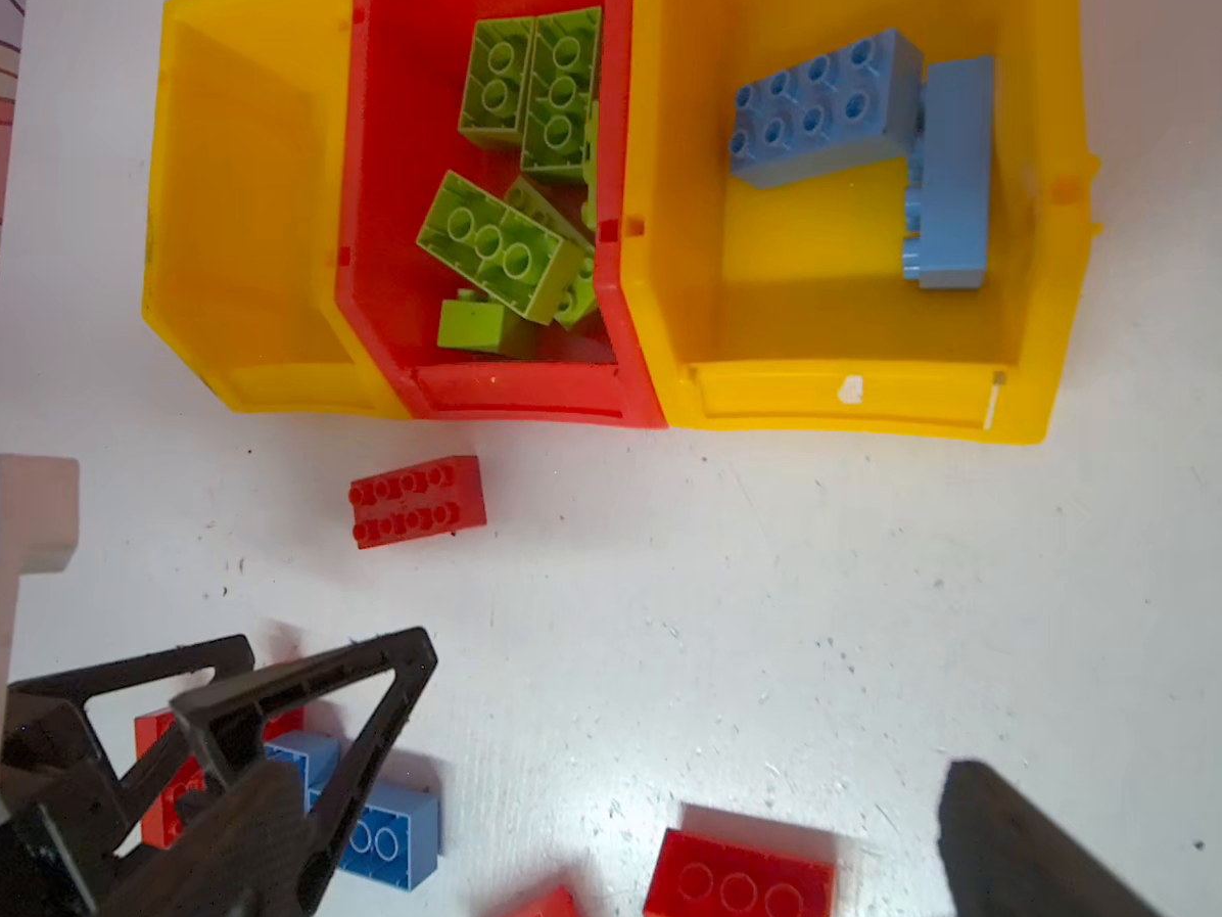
What is the length of the stud-up blue lego @ (825, 119) at its widest or tallest, whichever is longer?
Answer: 2.5 inches.
Edge to edge, how wide is the lime green lego @ (477, 234)?
Answer: 1.2 inches.
What is the distance between the camera and the blue brick @ (947, 209)?
Answer: 8.5 inches.
What's the distance from my viewpoint to the lime green lego @ (477, 234)?
Answer: 11.0 inches.
